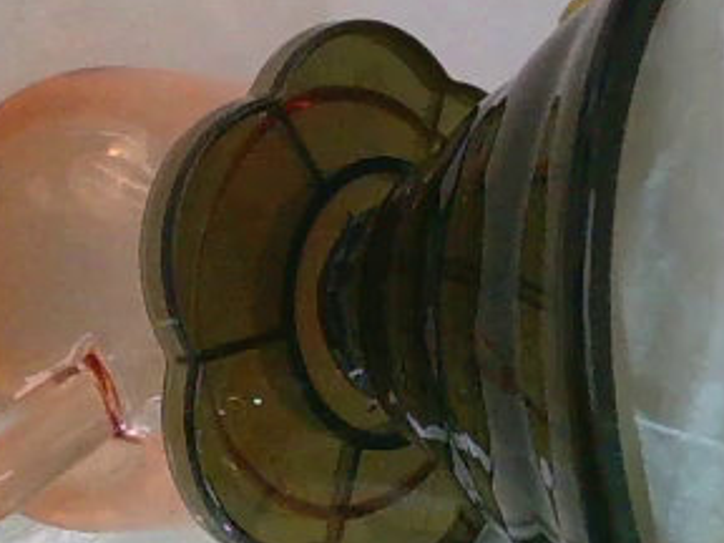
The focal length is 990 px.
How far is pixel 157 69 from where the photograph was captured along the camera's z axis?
0.815 feet

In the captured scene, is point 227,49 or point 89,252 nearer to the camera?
point 89,252

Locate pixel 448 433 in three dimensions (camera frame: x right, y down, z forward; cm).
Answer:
(1.1, 2.0, 12.9)

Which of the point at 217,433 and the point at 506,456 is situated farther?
the point at 217,433

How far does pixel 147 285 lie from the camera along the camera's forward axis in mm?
147

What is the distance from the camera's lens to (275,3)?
27.8cm

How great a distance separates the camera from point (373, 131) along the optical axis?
6.73 inches

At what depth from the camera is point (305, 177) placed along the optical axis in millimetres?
160

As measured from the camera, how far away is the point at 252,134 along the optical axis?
0.502 ft

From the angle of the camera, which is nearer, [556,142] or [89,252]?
[556,142]

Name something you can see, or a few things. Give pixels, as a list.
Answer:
- orange glass cup (18, 247)
- smoky glass dripper (483, 323)

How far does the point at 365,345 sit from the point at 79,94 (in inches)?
4.56

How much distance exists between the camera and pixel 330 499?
0.532 feet

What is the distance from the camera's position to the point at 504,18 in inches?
14.04

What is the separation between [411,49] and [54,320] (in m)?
0.104

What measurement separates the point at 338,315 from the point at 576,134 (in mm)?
73

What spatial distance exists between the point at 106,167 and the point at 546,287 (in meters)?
0.164

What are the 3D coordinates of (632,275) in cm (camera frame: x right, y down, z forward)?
(2.3, 0.0, 8.5)
